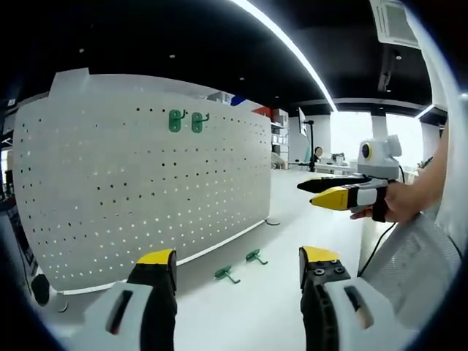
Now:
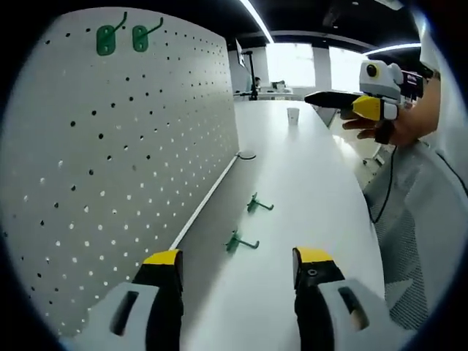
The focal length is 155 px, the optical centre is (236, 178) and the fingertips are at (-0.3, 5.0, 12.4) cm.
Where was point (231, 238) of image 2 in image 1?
[222, 270]
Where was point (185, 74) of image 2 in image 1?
[228, 150]
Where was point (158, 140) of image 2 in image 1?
[198, 192]
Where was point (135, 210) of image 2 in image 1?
[168, 225]
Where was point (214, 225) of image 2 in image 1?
[218, 261]
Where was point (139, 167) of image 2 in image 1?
[179, 203]
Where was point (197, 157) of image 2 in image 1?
[224, 211]
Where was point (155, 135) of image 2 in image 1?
[196, 188]
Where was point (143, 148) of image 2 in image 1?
[186, 193]
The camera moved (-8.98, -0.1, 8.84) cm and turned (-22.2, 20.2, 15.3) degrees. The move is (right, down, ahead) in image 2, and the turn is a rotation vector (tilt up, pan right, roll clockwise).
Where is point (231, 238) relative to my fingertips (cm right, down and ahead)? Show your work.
In image 1: (222, 270)
Lens distortion: too large to triangulate
Estimated depth ≈ 22.3 cm
Right of the camera ≈ -0.8 cm
Down from the camera ≈ 9.2 cm
Offset = (right, down, depth) - fingertips = (-0.8, 9.2, 22.3) - (-0.3, 5.0, 12.4) = (-0.5, 4.2, 9.9) cm
Would the fingertips close on that exact spot? no
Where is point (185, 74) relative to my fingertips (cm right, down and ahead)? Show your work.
In image 1: (228, 150)
Lens distortion: too large to triangulate
Estimated depth ≈ 20.3 cm
Right of the camera ≈ -8.4 cm
Down from the camera ≈ -17.2 cm
Offset = (right, down, depth) - fingertips = (-8.4, -17.2, 20.3) - (-0.3, 5.0, 12.4) = (-8.1, -22.2, 7.9) cm
Would the fingertips close on that exact spot? no
